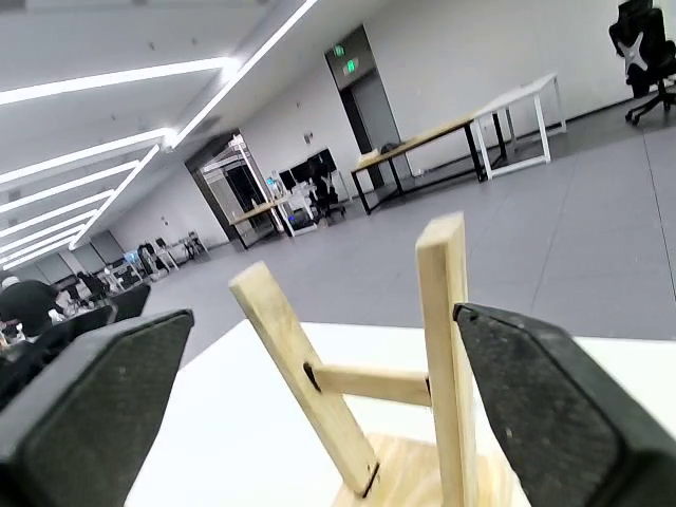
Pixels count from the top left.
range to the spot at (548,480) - 61mm.
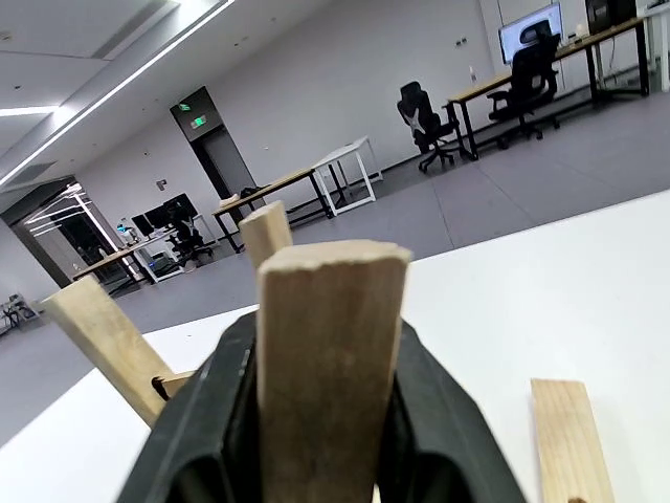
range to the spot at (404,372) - 62mm.
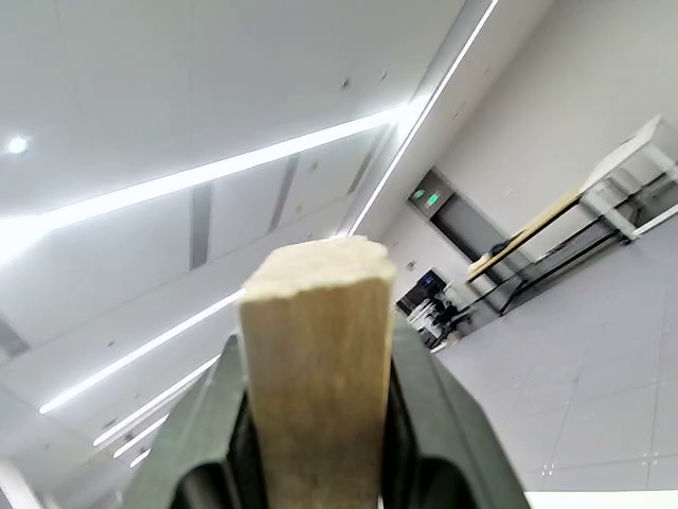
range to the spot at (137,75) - 1486mm.
